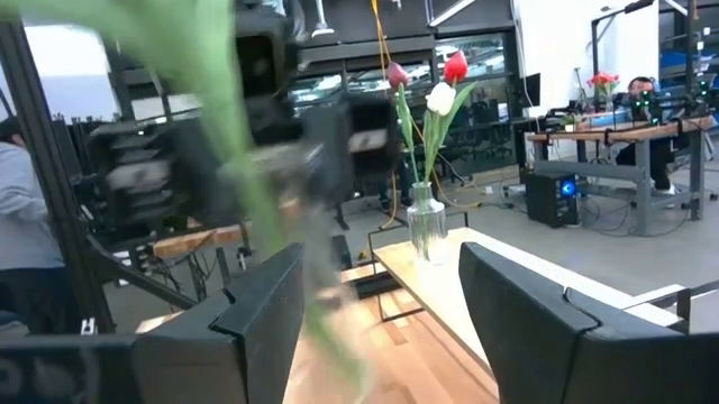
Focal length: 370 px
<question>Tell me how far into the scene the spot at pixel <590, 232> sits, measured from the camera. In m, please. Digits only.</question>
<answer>2.98</answer>
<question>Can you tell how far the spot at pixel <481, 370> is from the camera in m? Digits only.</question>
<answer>0.52</answer>
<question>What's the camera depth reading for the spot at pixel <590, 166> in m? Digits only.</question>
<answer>3.14</answer>
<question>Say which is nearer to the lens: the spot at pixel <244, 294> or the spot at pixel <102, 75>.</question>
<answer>spot at pixel <244, 294></answer>
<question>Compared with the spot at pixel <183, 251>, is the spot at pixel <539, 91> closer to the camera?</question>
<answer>No.</answer>
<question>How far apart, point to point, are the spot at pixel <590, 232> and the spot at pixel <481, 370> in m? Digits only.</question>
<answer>3.01</answer>
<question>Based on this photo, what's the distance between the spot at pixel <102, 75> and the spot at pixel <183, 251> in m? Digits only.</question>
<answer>2.72</answer>
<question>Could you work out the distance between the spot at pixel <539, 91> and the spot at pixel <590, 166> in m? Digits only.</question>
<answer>1.07</answer>
